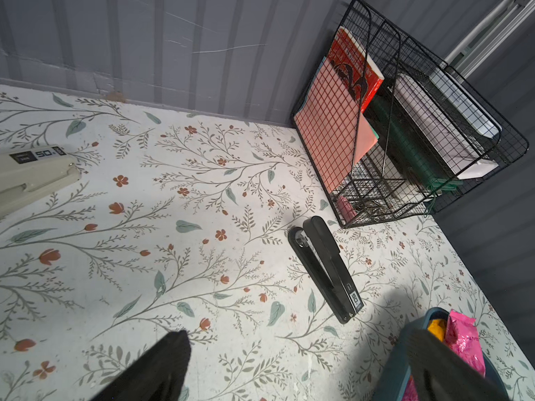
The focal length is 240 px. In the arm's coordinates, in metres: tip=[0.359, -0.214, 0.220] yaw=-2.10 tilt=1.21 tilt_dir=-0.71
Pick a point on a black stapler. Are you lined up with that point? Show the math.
Black stapler: pixel (312, 241)
Where the gripper would land if it went straight down: (206, 388)
Offset right in the image ≈ 0.109 m
Offset up in the image ≈ 0.169 m
Image right, in the arm's axes = (cos(yaw), sin(yaw)) = (cos(-2.10), sin(-2.10)) = (-0.505, -0.863)
Image up, in the arm's axes = (-sin(yaw), cos(yaw)) = (0.863, -0.505)
Move = offset right · image right + offset up · image up = 0.109 · (-0.505, -0.863) + 0.169 · (0.863, -0.505) = (0.091, -0.179) m
Target = tip + move = (0.359, -0.214) + (0.091, -0.179) = (0.450, -0.393) m
Distance to move = √(0.091² + (-0.179)²) = 0.201 m
Lined up (within 0.02 m)? 0.201 ≥ 0.02, so no
